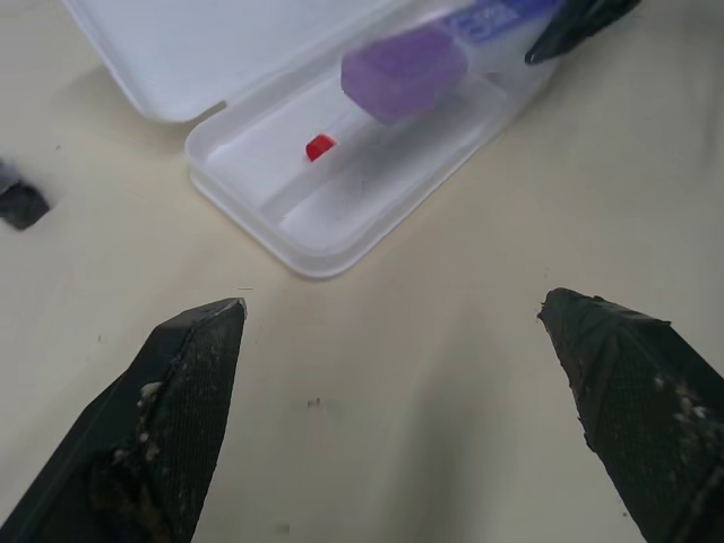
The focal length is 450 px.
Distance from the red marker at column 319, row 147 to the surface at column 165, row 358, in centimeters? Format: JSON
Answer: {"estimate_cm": 16.9}
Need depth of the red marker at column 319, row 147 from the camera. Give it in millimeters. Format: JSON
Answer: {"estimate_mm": 220}
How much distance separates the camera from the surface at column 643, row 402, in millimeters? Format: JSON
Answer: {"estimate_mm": 69}
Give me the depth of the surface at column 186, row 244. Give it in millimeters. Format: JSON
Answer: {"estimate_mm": 195}
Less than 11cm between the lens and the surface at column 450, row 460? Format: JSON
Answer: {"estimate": false}
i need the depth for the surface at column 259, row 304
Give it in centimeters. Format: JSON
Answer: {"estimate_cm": 18.4}
